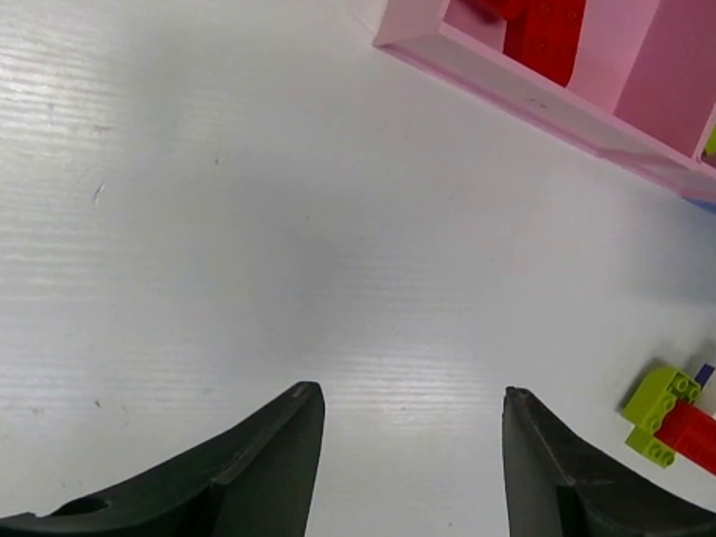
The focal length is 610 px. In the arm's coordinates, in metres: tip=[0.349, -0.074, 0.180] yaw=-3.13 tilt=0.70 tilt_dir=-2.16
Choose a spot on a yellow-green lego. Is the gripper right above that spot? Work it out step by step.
Yellow-green lego: at (656, 451)
Going straight down, the gripper lands at: (269, 265)
Offset right in the picture ≈ 0.257 m
Offset up in the picture ≈ -0.155 m
Picture right, in the arm's axes = (cos(yaw), sin(yaw)) = (cos(-3.13), sin(-3.13)) = (-1.000, -0.012)
Picture up, in the arm's axes = (-sin(yaw), cos(yaw)) = (0.012, -1.000)
Move = offset right · picture right + offset up · picture up = 0.257 · (-1.000, -0.012) + (-0.155) · (0.012, -1.000) = (-0.259, 0.152) m
Goal = tip + move = (0.349, -0.074) + (-0.259, 0.152) = (0.090, 0.078) m
Distance to move = √((-0.259)² + 0.152²) = 0.300 m
Lined up (within 0.02 m)? 0.300 ≥ 0.02, so no
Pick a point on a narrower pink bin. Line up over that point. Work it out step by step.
Narrower pink bin: at (684, 31)
Going straight down, the gripper lands at: (269, 265)
Offset right in the picture ≈ 0.214 m
Offset up in the picture ≈ 0.113 m
Picture right, in the arm's axes = (cos(yaw), sin(yaw)) = (cos(-3.13), sin(-3.13)) = (-1.000, -0.012)
Picture up, in the arm's axes = (-sin(yaw), cos(yaw)) = (0.012, -1.000)
Move = offset right · picture right + offset up · picture up = 0.214 · (-1.000, -0.012) + 0.113 · (0.012, -1.000) = (-0.213, -0.116) m
Goal = tip + move = (0.349, -0.074) + (-0.213, -0.116) = (0.136, -0.190) m
Distance to move = √((-0.213)² + (-0.116)²) = 0.243 m
Lined up before moving (within 0.02 m)? 0.243 ≥ 0.02, so no
